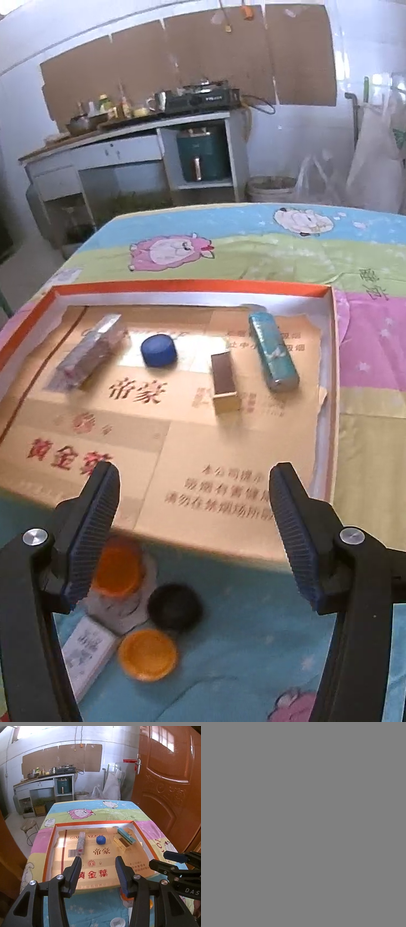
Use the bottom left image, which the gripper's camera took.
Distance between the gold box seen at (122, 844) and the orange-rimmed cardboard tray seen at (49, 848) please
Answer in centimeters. My estimate is 21.1 cm.
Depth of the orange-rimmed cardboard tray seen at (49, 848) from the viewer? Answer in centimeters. 22.9 cm.
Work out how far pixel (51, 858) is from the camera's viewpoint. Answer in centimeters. Depth: 22.6 cm.
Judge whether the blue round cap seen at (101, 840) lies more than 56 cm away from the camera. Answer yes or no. no
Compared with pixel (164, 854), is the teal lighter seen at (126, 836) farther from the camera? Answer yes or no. yes
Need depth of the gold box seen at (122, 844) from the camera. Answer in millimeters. Around 271 mm.
